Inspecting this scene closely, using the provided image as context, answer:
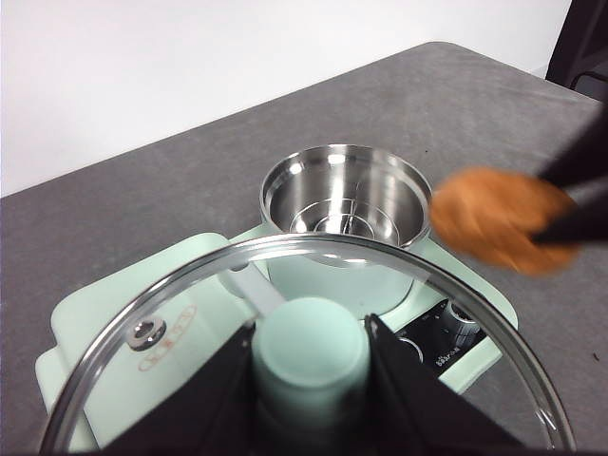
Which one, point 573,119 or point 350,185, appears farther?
point 573,119

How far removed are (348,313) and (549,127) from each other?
757 millimetres

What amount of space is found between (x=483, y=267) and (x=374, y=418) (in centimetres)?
45.9

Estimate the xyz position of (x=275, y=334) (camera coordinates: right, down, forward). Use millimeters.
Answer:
(-8, 25, 100)

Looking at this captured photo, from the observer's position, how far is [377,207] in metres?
0.453

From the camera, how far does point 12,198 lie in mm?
605

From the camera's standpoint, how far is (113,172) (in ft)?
2.116

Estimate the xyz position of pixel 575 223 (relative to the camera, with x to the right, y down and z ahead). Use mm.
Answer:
(106, -2, 174)

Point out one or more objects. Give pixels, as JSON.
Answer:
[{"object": "steel rivet", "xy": [143, 332]}]

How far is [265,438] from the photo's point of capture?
10.1cm

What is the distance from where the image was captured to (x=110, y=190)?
0.614 meters

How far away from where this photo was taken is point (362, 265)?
338mm

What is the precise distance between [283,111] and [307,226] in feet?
1.281

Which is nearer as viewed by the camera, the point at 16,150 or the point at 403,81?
the point at 16,150

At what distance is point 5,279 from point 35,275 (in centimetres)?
3.4

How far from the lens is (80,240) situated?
0.542 metres

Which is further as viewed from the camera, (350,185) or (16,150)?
(16,150)

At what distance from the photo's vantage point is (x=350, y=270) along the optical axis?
341 millimetres
